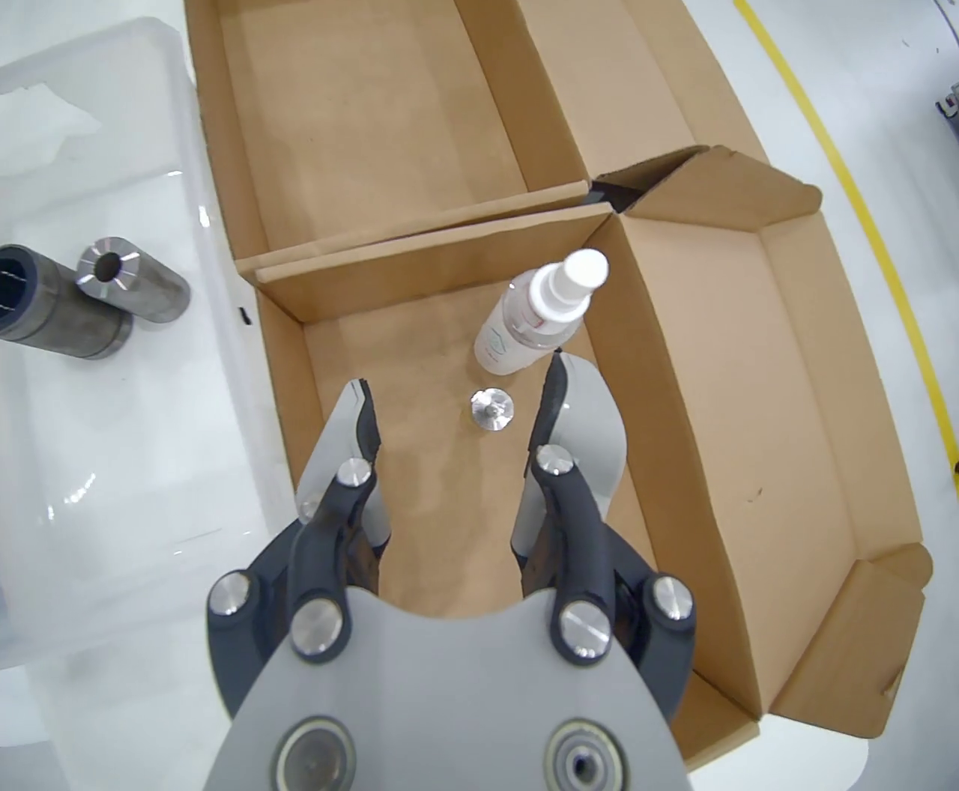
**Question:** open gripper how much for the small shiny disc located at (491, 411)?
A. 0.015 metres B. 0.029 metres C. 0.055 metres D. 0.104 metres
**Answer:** B.

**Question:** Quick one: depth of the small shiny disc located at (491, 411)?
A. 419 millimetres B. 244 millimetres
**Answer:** B.

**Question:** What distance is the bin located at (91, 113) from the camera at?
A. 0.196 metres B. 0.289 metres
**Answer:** A.

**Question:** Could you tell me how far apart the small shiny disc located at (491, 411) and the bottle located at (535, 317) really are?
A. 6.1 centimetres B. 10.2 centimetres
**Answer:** B.

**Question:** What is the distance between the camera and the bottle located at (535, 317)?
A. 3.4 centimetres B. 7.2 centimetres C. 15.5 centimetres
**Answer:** C.

